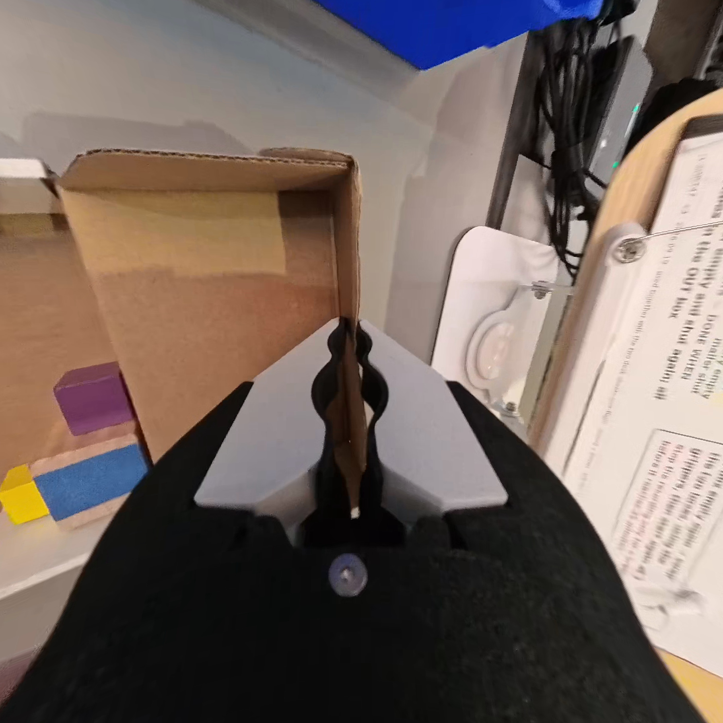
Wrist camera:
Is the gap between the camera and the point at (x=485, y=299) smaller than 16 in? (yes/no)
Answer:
Yes
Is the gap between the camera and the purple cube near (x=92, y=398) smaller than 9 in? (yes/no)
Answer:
Yes
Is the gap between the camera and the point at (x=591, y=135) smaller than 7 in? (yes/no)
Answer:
No
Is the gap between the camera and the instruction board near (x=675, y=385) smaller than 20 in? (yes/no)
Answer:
Yes
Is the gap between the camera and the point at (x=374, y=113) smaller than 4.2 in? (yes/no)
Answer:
No
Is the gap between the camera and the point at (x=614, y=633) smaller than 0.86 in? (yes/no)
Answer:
No
